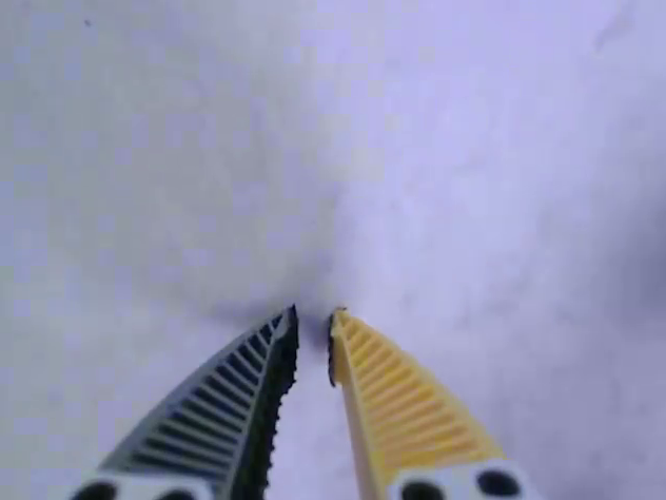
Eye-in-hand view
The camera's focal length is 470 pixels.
Between the point at (448,93) and the point at (648,419), what's the distance? Give it in m. Roughly is fine. -> 0.12 meters
How far off is the point at (515,79) from whoever took this picture? Give it in m. Roughly is fine. -> 0.13 meters or so.
the depth at the point at (564,343)? Give it in m. Roughly is fine. -> Depth: 0.14 meters.
From this vantage point, how far off is the point at (648,419)? Give it in m. Roughly is fine. -> It's about 0.15 meters away.
Camera-to-point at (34,249) range? Give it in m. Roughly is fine. -> Estimated at 0.13 meters.
The point at (417,164) — depth? Give it in m. Roughly is fine. -> It's 0.13 meters away.
What's the camera depth reading for the point at (448,93)? Give it in m. Roughly is fine. -> I'd estimate 0.12 meters.
